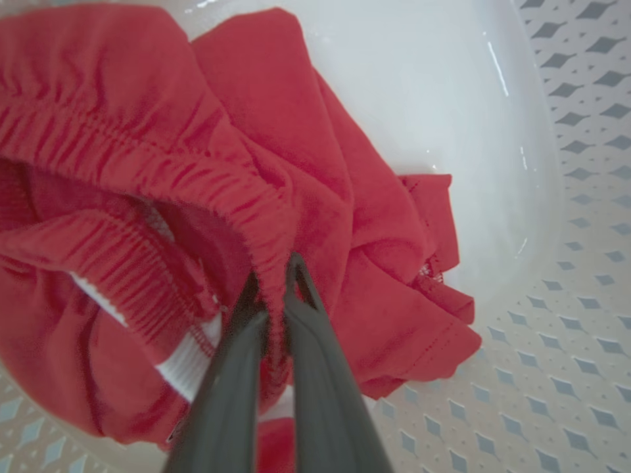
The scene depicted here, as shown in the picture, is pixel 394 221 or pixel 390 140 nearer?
pixel 394 221

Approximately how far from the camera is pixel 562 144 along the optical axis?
0.138 meters

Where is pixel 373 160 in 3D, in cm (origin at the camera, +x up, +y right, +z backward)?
(3.0, 2.3, -12.7)

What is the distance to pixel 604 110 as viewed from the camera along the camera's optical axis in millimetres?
122

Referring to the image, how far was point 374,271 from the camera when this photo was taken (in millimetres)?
122

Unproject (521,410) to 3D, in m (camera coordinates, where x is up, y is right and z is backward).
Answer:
(-0.063, 0.075, -0.116)

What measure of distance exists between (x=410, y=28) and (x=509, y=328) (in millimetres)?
137

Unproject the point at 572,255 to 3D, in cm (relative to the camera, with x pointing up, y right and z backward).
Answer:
(-0.8, 10.8, -14.0)

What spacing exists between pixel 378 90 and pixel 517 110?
0.060 meters

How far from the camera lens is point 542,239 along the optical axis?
0.150 meters

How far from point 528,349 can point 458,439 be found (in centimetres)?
4.6

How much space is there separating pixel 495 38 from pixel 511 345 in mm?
127

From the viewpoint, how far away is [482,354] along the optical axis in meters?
0.139

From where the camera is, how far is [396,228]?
0.415 feet

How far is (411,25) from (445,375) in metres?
0.150

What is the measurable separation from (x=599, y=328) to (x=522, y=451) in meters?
0.055

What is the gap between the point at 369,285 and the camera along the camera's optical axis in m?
0.121

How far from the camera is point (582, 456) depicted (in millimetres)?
98

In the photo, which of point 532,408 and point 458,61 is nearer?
point 532,408

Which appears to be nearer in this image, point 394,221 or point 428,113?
point 394,221

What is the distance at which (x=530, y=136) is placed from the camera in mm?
146
